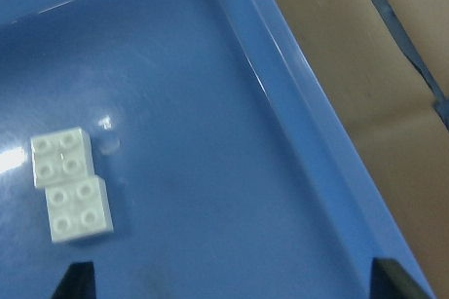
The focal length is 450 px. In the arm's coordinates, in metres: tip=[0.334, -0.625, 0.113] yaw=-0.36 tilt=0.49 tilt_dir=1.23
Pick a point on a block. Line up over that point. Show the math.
Block: pixel (61, 154)
Going straight down, the gripper lands at: (222, 278)
Offset right in the picture ≈ -0.094 m
Offset up in the picture ≈ 0.071 m
Picture right, in the arm's axes = (cos(yaw), sin(yaw)) = (cos(-0.36), sin(-0.36)) = (0.936, -0.352)
Picture up, in the arm's axes = (-sin(yaw), cos(yaw)) = (0.352, 0.936)
Move = offset right × picture right + offset up × picture up = -0.094 × (0.936, -0.352) + 0.071 × (0.352, 0.936) = (-0.063, 0.100) m
Goal = tip + move = (0.334, -0.625) + (-0.063, 0.100) = (0.271, -0.525) m
Distance to move = √((-0.063)² + 0.100²) = 0.118 m
Lined up already (within 0.02 m)? 0.118 ≥ 0.02, so no
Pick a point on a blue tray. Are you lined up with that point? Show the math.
Blue tray: pixel (141, 34)
Going straight down, the gripper lands at: (222, 278)
Offset right in the picture ≈ -0.050 m
Offset up in the picture ≈ 0.161 m
Picture right, in the arm's axes = (cos(yaw), sin(yaw)) = (cos(-0.36), sin(-0.36)) = (0.936, -0.352)
Picture up, in the arm's axes = (-sin(yaw), cos(yaw)) = (0.352, 0.936)
Move = offset right × picture right + offset up × picture up = -0.050 × (0.936, -0.352) + 0.161 × (0.352, 0.936) = (0.010, 0.168) m
Goal = tip + move = (0.334, -0.625) + (0.010, 0.168) = (0.344, -0.457) m
Distance to move = √(0.010² + 0.168²) = 0.168 m
Lined up (within 0.02 m)? 0.168 ≥ 0.02, so no
